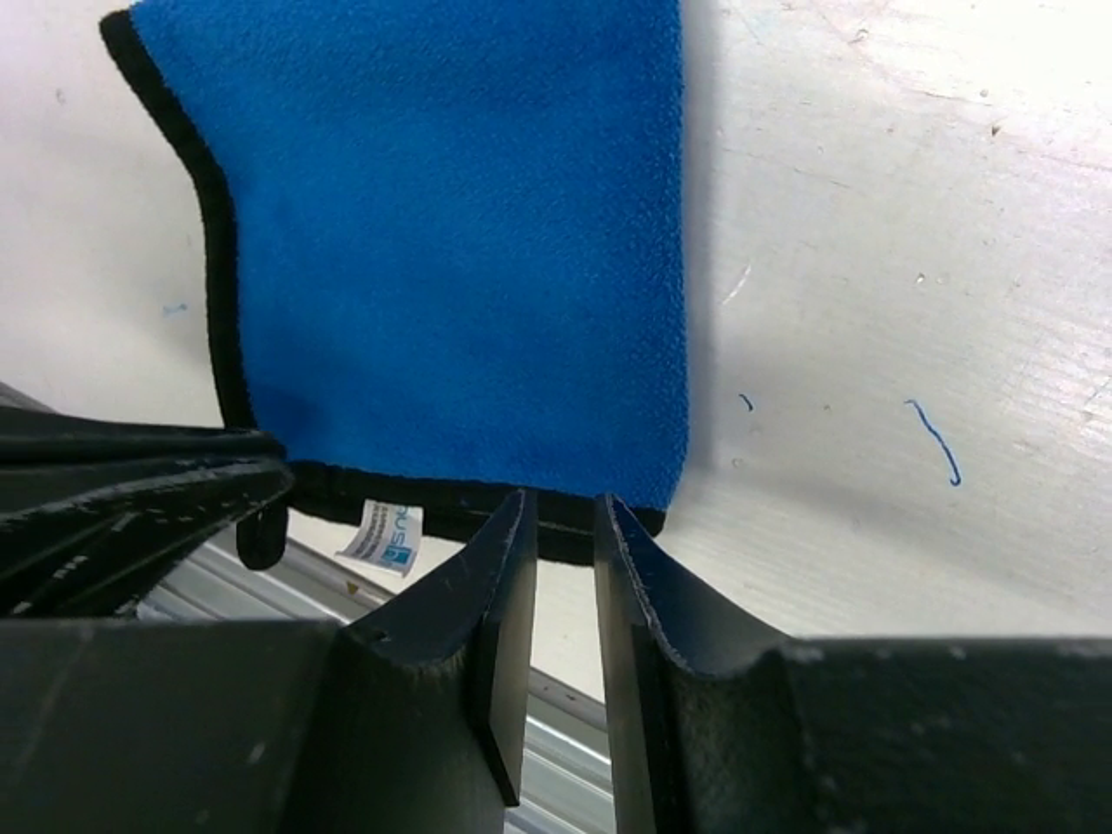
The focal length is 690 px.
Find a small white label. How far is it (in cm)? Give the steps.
Pixel: (388, 539)
Opposite edges: (373, 565), (392, 507)
Span in the image = √((392 - 373)² + (565 - 507)²) = 61 px
Real span ≈ 1.8 cm
Depth = focal length × real span / span in the image = 690 × 1.8 / 61 = 20.4 cm
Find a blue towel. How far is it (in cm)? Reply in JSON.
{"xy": [438, 181], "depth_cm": 16.5}
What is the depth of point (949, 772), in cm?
3.0
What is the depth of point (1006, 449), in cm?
15.3
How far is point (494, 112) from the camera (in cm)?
15.4
